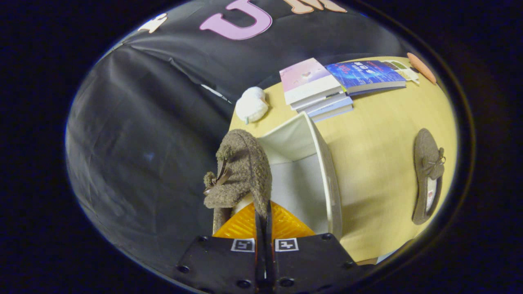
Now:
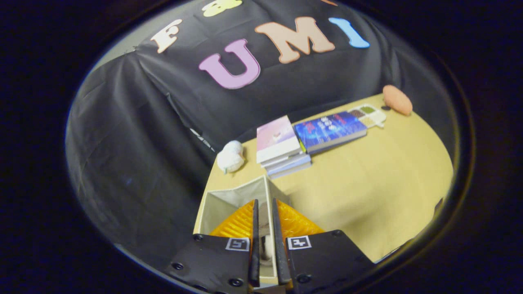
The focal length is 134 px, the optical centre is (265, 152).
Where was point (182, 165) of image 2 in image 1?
[198, 125]
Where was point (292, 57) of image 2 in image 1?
[305, 10]
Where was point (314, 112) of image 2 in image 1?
[342, 59]
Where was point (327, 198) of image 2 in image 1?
[376, 151]
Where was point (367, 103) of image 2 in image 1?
[396, 60]
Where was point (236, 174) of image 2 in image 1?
[260, 123]
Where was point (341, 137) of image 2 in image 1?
[383, 82]
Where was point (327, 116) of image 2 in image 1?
[361, 62]
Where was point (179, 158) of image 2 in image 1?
[194, 117]
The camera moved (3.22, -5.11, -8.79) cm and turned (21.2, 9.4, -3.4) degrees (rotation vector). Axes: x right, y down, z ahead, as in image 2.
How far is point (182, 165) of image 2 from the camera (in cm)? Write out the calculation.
In image 1: (198, 125)
Lens distortion: too large to triangulate
Estimated depth ~ 69.7 cm
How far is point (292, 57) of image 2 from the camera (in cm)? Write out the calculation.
In image 1: (305, 10)
Lens distortion: too large to triangulate
Estimated depth ~ 52.1 cm
